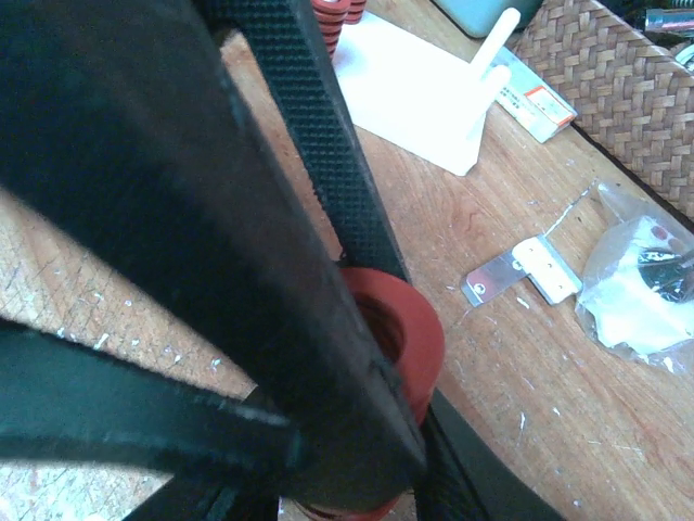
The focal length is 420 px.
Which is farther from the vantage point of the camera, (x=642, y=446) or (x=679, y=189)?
(x=679, y=189)

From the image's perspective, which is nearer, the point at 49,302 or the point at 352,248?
the point at 352,248

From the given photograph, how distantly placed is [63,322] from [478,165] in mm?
291

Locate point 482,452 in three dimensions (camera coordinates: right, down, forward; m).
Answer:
(0.021, 0.029, 0.062)

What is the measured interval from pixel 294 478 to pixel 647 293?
0.280m

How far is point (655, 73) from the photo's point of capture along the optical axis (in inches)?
12.88

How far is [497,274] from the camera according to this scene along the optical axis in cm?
27.1

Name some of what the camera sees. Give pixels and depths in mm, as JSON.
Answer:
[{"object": "bent metal bracket", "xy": [521, 272], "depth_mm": 277}, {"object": "woven basket", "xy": [607, 88], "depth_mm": 353}]

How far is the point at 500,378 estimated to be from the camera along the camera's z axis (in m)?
0.245

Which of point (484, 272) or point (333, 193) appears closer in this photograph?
point (333, 193)

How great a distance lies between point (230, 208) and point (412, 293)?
48 mm

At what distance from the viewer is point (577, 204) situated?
13.53 inches

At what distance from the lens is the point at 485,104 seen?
0.279m

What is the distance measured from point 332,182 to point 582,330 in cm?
27.1

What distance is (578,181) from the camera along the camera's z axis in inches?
14.12

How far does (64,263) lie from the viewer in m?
0.203

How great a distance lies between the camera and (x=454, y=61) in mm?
361

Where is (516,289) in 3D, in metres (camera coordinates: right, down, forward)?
(0.116, 0.021, 0.281)
